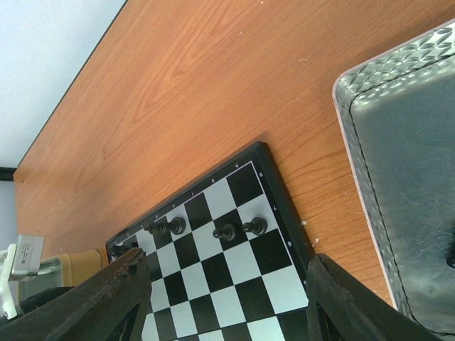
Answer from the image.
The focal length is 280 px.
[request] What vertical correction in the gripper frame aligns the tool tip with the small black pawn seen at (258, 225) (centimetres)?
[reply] Down 8.1 centimetres.
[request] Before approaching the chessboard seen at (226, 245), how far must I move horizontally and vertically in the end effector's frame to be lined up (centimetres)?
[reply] Left 0.4 centimetres; down 11.3 centimetres.
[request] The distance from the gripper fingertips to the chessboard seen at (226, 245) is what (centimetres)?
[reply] 17.2 centimetres.
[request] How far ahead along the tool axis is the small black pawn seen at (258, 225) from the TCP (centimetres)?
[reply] 12.0 centimetres.
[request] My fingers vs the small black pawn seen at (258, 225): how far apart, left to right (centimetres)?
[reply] Right 2.4 centimetres.
